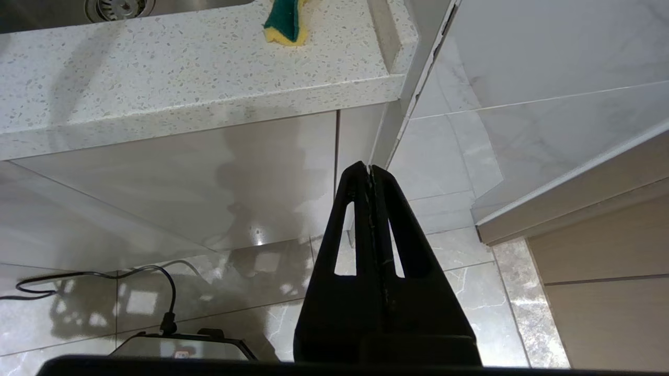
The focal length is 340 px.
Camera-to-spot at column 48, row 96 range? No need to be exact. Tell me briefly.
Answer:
Estimated at 269 mm.
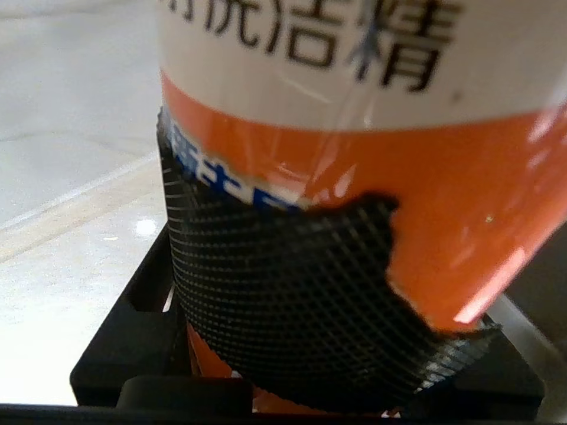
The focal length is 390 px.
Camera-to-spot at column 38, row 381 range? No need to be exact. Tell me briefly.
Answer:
Estimated at 402 mm.
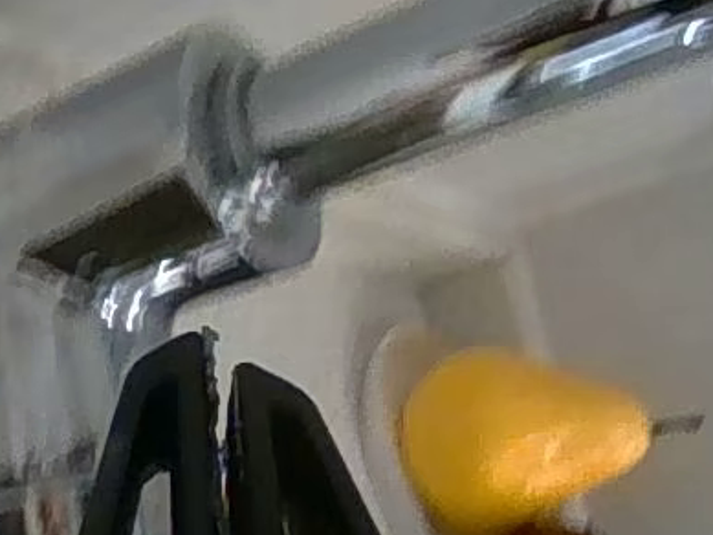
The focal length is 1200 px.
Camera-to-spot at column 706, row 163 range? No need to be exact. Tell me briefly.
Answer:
Estimated at 587 mm.
